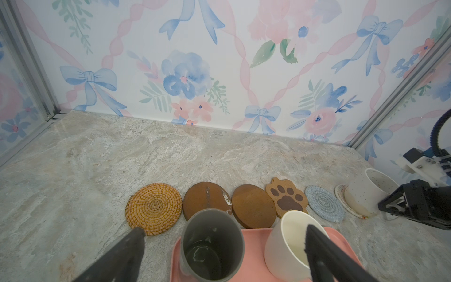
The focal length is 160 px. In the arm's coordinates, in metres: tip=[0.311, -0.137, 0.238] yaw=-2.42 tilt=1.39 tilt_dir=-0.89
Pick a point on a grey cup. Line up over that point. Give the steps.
Grey cup: pixel (212, 245)
Going straight down, the gripper lands: below the image
Gap right in the image ≈ 0.031 m
Gap up in the image ≈ 0.079 m
Image right, in the arm's axes = (cos(yaw), sin(yaw)) = (cos(-2.42), sin(-2.42)) = (-0.751, -0.661)
Image up, in the arm's axes = (-sin(yaw), cos(yaw)) = (0.661, -0.751)
Move = gap right × image right + gap up × image up = 0.031 × (-0.751, -0.661) + 0.079 × (0.661, -0.751) = (0.029, -0.080) m
Target = tip + move = (0.311, -0.137) + (0.029, -0.080) = (0.340, -0.217) m
Length of the move = √(0.029² + (-0.080)²) = 0.085 m
Lined up already (within 0.02 m)? 0.085 ≥ 0.02, so no
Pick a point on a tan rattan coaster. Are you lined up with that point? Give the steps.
Tan rattan coaster: pixel (154, 206)
Going straight down, the gripper lands: below the image
Gap right in the image ≈ -0.089 m
Gap up in the image ≈ 0.145 m
Image right, in the arm's axes = (cos(yaw), sin(yaw)) = (cos(-2.42), sin(-2.42)) = (-0.751, -0.661)
Image up, in the arm's axes = (-sin(yaw), cos(yaw)) = (0.661, -0.751)
Move = gap right × image right + gap up × image up = -0.089 × (-0.751, -0.661) + 0.145 × (0.661, -0.751) = (0.163, -0.050) m
Target = tip + move = (0.311, -0.137) + (0.163, -0.050) = (0.474, -0.187) m
Length of the move = √(0.163² + (-0.050)²) = 0.170 m
Lined up (within 0.02 m)? 0.170 ≥ 0.02, so no
